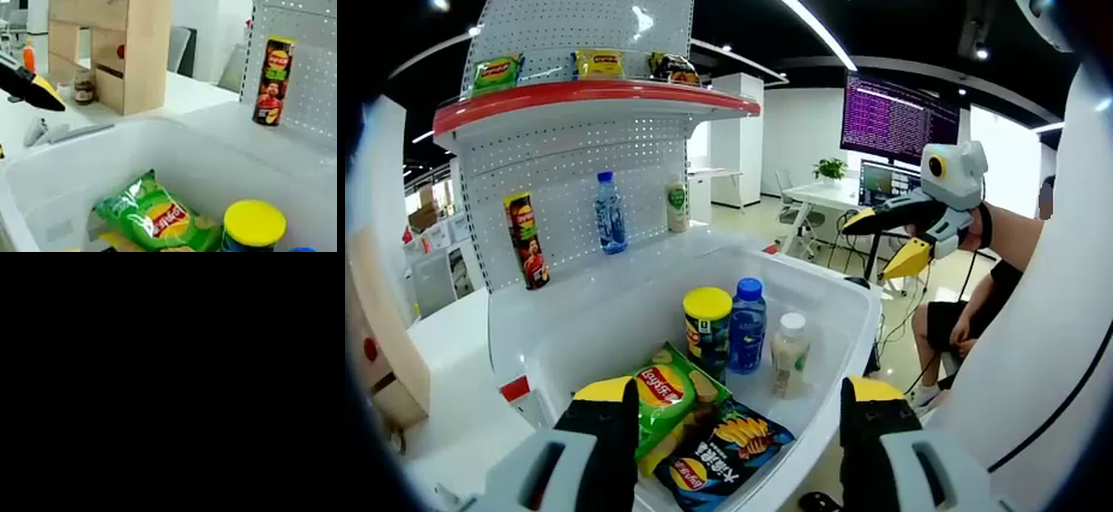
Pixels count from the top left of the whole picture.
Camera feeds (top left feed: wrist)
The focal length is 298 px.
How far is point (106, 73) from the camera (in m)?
1.111
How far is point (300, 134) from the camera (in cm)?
66.8
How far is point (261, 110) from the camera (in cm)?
68.0
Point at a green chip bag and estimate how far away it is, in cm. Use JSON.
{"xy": [157, 218], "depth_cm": 39.9}
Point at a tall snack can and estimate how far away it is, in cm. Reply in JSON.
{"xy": [274, 79], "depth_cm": 64.6}
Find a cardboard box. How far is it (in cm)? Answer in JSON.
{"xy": [115, 42], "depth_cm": 103.9}
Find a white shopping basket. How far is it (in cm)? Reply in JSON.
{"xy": [44, 183], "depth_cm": 36.9}
